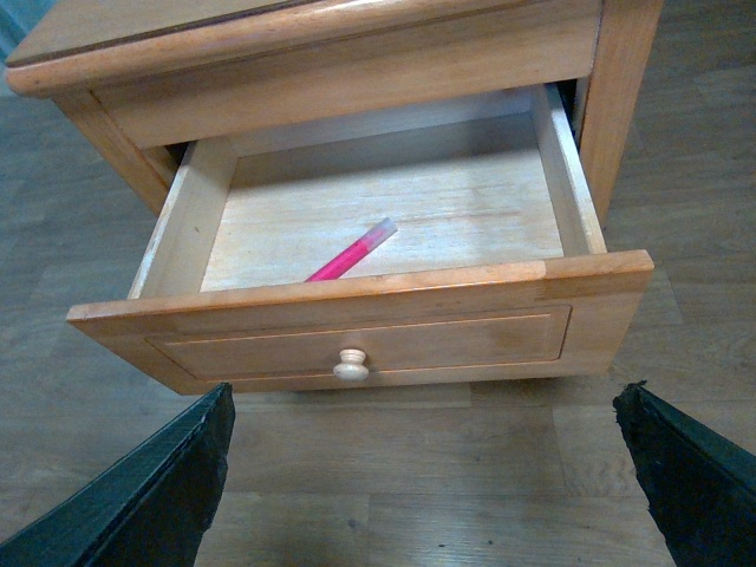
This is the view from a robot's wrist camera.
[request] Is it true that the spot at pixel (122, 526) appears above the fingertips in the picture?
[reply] No.
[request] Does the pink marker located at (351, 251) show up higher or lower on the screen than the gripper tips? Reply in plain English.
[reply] The pink marker located at (351, 251) is higher in the image.
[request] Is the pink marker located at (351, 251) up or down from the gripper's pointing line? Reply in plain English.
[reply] Go down.
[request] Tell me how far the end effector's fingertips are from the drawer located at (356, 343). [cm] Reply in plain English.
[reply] 22 centimetres from the fingertips.
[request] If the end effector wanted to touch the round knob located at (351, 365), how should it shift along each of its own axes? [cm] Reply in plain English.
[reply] The gripper should go 3 centimetres to the left, 14 centimetres down and 18 centimetres forward.
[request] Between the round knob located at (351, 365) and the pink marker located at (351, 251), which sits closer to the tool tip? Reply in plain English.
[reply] The round knob — that one's closer.
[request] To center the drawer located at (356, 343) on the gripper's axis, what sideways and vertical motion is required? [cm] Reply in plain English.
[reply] The alignment correction needed for the drawer located at (356, 343) in gripper coordinates is 2 centimetres to the left and 12 centimetres down.
